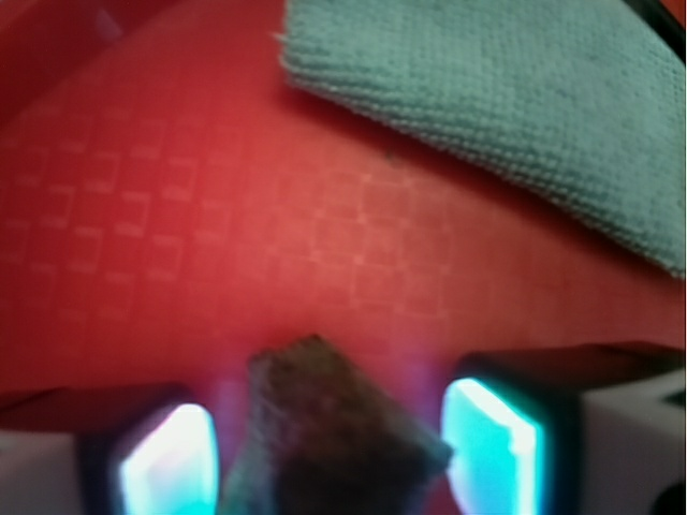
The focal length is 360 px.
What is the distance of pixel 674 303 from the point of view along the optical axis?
2.58 inches

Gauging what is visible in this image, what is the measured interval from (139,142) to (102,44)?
0.02m

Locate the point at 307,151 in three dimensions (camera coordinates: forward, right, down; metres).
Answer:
(0.063, -0.003, -0.020)

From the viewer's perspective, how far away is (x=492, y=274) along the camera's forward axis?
2.46 inches

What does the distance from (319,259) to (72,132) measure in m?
0.05

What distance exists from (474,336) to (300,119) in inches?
1.97

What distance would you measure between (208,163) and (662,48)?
0.10 meters

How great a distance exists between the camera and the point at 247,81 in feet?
0.21

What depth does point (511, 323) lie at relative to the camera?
62mm

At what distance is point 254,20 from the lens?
66 millimetres

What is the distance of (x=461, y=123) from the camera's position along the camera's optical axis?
0.06 metres

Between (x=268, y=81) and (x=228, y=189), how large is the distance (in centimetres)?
2.2

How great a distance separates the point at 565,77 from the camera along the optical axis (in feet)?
0.20

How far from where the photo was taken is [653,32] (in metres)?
0.07

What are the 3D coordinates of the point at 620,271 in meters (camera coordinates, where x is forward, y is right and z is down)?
(0.066, 0.058, 0.002)

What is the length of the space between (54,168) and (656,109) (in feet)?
0.38

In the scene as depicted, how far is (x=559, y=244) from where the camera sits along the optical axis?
0.214ft

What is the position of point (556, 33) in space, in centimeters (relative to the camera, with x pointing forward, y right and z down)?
(6.2, 4.4, -4.4)
